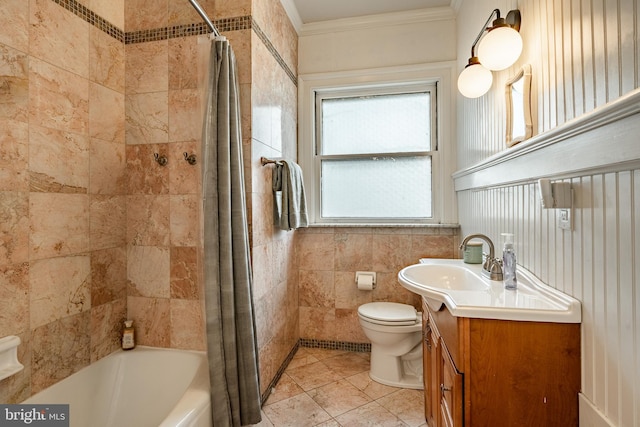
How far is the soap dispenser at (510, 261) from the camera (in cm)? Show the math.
Edge pixels: (508, 233), (510, 289)
Actual span ≈ 22.5 cm
Apparent span = √((510 - 508)² + (289 - 233)²) = 56 px
Focal length ≈ 310 px
Depth = focal length × actual span / apparent span = 310 × 22.5 / 56 = 124.6 cm
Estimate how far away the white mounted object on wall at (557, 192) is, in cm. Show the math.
Edge pixels: (539, 192), (573, 192)
Actual span ≈ 10.7 cm
Apparent span = 573 - 539 = 34 px
Depth = focal length × actual span / apparent span = 310 × 10.7 / 34 = 97.6 cm
